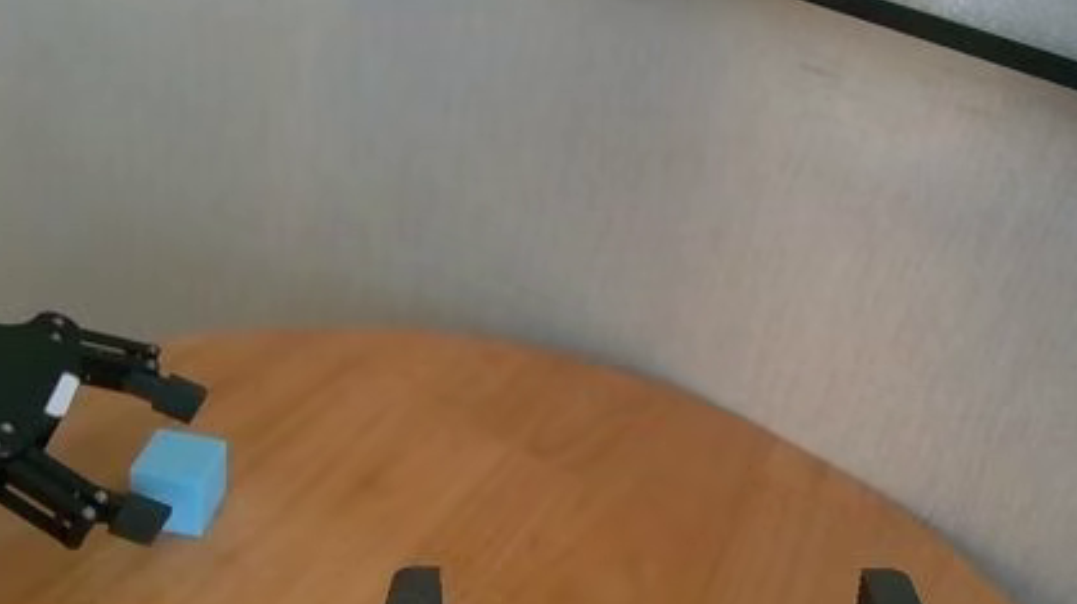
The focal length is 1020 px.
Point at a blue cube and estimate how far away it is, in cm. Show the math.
Position in the image: (181, 466)
Edge pixels: (168, 530), (188, 431)
Apparent size = √((188 − 168)² + (530 − 431)²) = 101 px
Physical size ≈ 4.2 cm
Distance = focal length × physical size ÷ apparent size = 1020 × 4.2 ÷ 101 = 42.4 cm
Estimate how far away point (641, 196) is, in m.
0.603
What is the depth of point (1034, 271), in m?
0.482
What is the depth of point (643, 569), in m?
0.470
